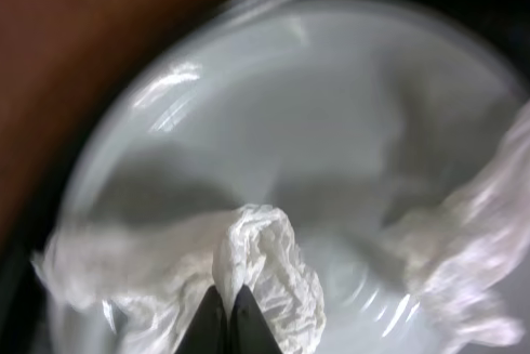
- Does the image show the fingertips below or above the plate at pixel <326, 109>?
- below
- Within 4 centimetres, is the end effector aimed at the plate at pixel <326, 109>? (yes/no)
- no
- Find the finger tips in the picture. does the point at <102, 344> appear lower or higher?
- lower
